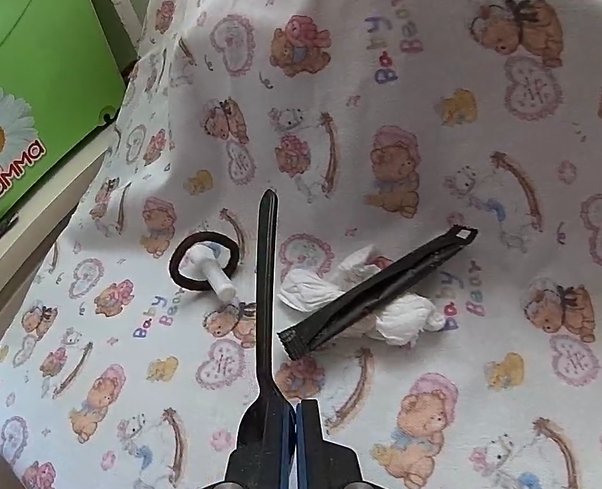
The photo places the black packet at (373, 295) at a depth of 0.17 m.
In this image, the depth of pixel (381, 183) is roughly 0.19 m.
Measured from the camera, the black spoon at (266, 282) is 0.15 m away.
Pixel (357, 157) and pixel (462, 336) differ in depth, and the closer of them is pixel (462, 336).
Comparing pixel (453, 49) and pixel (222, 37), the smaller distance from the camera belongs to pixel (453, 49).
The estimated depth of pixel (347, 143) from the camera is 0.19 m.
